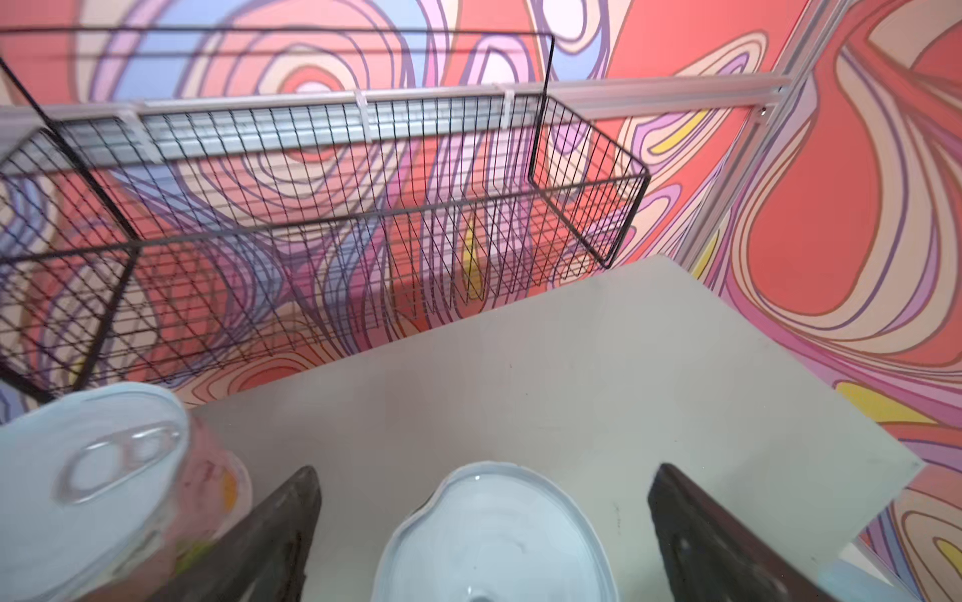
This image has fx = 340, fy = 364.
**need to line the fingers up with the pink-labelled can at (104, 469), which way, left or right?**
left

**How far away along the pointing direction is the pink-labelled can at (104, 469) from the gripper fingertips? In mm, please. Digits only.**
21

